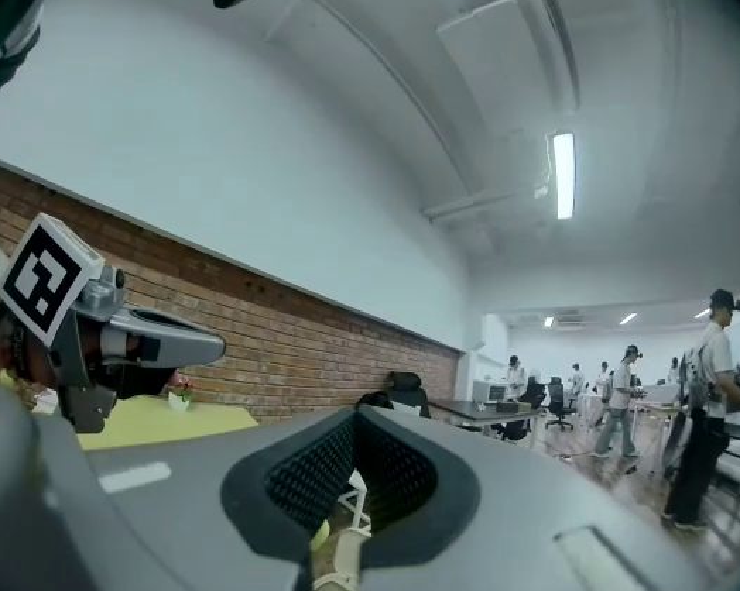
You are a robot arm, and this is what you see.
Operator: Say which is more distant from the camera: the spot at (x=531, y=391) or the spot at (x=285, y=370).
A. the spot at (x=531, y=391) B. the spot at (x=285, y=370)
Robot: A.
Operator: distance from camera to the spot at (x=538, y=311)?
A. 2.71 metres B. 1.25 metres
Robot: A.
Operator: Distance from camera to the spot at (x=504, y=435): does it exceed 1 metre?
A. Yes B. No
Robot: A.
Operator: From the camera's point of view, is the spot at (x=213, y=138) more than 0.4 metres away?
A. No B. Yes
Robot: B.
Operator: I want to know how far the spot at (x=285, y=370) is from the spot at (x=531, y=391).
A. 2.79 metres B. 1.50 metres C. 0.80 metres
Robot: A.
